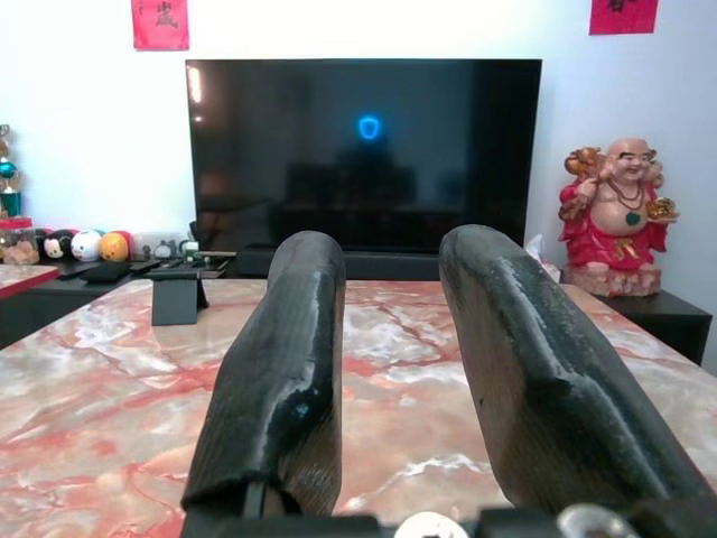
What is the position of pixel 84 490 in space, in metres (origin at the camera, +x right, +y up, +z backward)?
(-0.202, -0.172, -0.333)

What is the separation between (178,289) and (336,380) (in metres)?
0.63

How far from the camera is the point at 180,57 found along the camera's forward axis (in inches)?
58.74

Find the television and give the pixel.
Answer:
(364, 152)

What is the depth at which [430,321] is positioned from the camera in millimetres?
658

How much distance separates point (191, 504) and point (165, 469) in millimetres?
335

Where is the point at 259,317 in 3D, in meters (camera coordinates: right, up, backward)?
(-0.016, -0.010, -0.076)

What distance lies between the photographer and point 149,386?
0.48 metres

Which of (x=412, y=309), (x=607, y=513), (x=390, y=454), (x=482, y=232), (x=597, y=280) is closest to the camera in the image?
(x=607, y=513)

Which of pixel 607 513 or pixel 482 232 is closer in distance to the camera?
pixel 607 513

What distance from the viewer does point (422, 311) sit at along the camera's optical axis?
2.295ft

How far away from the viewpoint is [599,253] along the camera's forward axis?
129.1 centimetres

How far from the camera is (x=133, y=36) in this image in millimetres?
1492

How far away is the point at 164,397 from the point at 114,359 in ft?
0.43

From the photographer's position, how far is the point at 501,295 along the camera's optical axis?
0.07 meters

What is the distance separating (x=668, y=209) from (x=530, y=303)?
1474 millimetres

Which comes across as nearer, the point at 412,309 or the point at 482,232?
the point at 482,232

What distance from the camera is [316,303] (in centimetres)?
7.2
